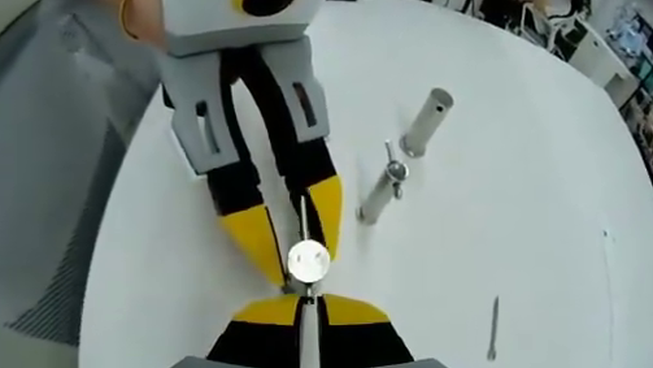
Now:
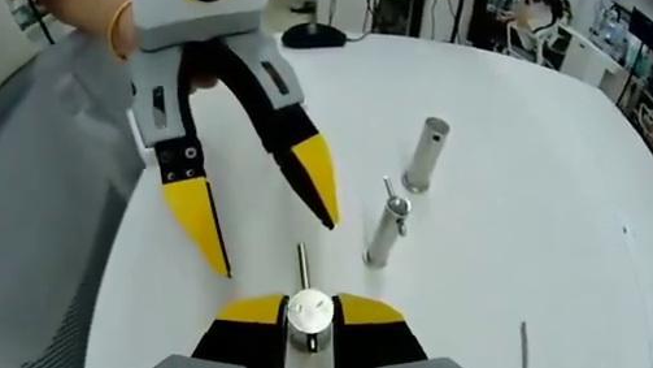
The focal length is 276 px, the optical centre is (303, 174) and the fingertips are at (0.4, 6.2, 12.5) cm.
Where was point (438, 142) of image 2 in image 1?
[440, 112]
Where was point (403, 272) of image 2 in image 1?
[390, 232]
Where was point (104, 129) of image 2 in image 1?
[103, 69]
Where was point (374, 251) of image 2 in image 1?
[367, 209]
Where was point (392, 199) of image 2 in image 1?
[392, 163]
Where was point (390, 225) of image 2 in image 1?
[386, 187]
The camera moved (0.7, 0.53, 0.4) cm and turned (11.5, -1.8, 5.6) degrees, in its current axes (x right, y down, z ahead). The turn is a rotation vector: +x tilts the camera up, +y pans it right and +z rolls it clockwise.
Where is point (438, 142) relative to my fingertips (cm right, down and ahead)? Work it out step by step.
Match in image 1: (440, 112)
Lens distortion: too large to triangulate
Depth by eye ≈ 17.7 cm
Right of the camera ≈ 9.5 cm
Down from the camera ≈ -2.3 cm
From the fingertips = (right, down, depth) − fingertips = (9.5, -2.3, 17.7) − (0.4, 6.2, 12.5) = (9.1, -8.5, 5.2) cm
Would the fingertips close on that exact spot? no
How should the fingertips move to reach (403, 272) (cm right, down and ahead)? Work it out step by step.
Match in image 1: (390, 232)
Lens distortion: too large to triangulate
Depth by eye ≈ 17.2 cm
Right of the camera ≈ 6.9 cm
Down from the camera ≈ 6.7 cm
From the fingertips = (right, down, depth) − fingertips = (6.9, 6.7, 17.2) − (0.4, 6.2, 12.5) = (6.5, 0.5, 4.7) cm
Would the fingertips close on that exact spot? no
